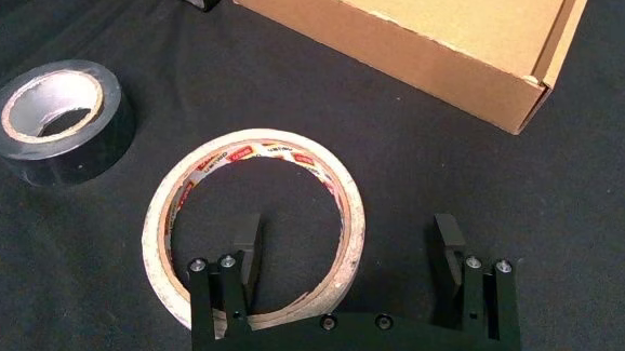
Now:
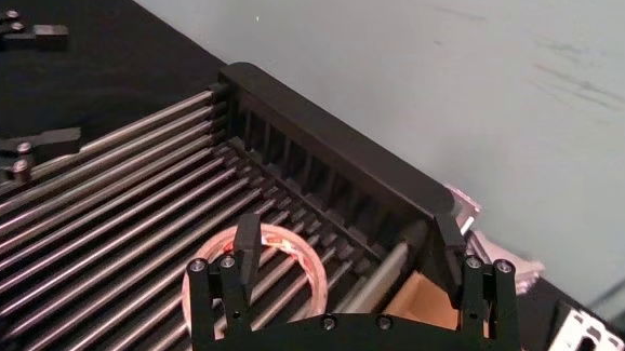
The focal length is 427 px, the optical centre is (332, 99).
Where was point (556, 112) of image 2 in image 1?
out of view
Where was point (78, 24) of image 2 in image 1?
out of view
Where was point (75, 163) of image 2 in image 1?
out of view
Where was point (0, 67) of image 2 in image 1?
out of view
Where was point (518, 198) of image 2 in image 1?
out of view
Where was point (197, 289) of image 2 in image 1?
on the gripper
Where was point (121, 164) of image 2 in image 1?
out of view
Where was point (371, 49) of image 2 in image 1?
out of view
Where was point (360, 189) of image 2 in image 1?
out of view
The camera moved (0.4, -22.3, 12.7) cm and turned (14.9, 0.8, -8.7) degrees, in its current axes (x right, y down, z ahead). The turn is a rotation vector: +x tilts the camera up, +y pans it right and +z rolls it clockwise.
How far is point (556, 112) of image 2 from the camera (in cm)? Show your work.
In image 1: out of view, so can't triangulate
Depth by eye: about 30.8 cm
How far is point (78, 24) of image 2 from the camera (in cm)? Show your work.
In image 1: out of view, so can't triangulate
Depth by eye: about 55.5 cm
